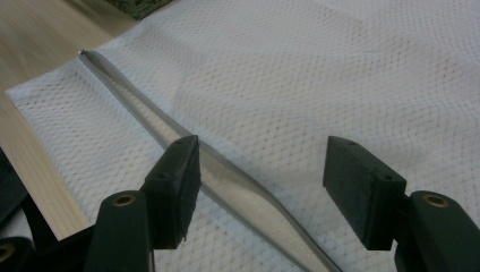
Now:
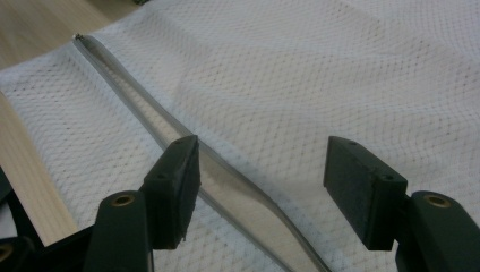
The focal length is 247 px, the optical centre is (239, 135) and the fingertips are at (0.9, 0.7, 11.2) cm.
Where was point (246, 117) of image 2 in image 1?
[240, 116]
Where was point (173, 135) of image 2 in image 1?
[174, 136]
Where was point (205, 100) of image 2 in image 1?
[202, 103]
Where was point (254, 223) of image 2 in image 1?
[251, 212]
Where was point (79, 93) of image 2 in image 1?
[86, 103]
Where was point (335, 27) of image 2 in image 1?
[321, 30]
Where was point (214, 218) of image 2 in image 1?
[214, 208]
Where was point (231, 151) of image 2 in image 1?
[227, 146]
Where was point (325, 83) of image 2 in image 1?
[313, 82]
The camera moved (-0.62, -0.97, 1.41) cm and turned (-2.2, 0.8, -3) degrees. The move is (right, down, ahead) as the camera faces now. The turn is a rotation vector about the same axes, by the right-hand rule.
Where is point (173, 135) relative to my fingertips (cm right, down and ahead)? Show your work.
Same point in image 1: (174, 136)
Lens distortion: small
With the camera's turn undone = (174, 136) rotated by (2.2, -0.8, 3) degrees = (171, 123)
Shift in y = 123 - 135 = -12 px
Pixels from centre = 123 - 135 = -12 px
Depth = (focal length * move down - pixels from centre * move ahead) / shift = (247 * (-0.97) - (-12) * 1.41) / (-12) = (-239.59 - (-16.92)) / (-12) = -222.67 / (-12) = 18.6 cm
Right of the camera = (x - centre x) * depth / focal length = (173 - 239) * 18.6 / 247 = -5.0 cm
Down from the camera = (y - centre y) * depth / focal length = (135 - 135) * 18.6 / 247 = 0.0 cm
Offset = (right, down, depth) - fingertips = (-5.0, 0.0, 18.6) - (0.9, 0.7, 11.2) = (-5.9, -0.7, 7.4) cm
Would the fingertips close on that exact spot? no
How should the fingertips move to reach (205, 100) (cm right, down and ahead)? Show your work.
Same point in image 1: (202, 103)
Lens distortion: small
With the camera's turn undone = (202, 103) rotated by (2.2, -0.8, 3) degrees = (200, 91)
Shift in y = 91 - 100 = -9 px, too small to triangulate
Depth by eye: about 20.6 cm
Right of the camera = (x - centre x) * depth / focal length = (205 - 239) * 20.6 / 247 = -2.8 cm
Down from the camera = (y - centre y) * depth / focal length = (100 - 135) * 20.6 / 247 = -2.9 cm
Offset = (right, down, depth) - fingertips = (-2.8, -2.9, 20.6) - (0.9, 0.7, 11.2) = (-3.7, -3.6, 9.4) cm
Would the fingertips close on that exact spot? no
